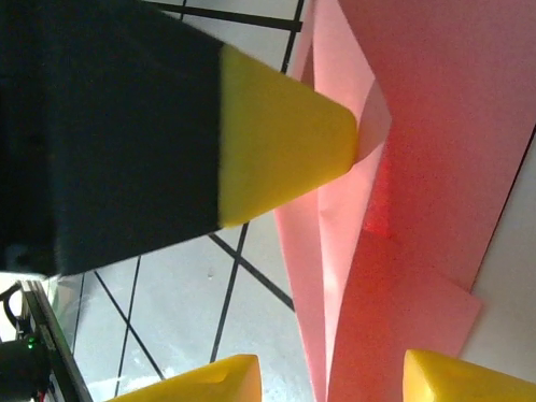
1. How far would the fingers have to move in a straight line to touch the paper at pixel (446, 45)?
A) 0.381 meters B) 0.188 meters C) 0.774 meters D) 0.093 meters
D
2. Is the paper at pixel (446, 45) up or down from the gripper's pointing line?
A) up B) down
A
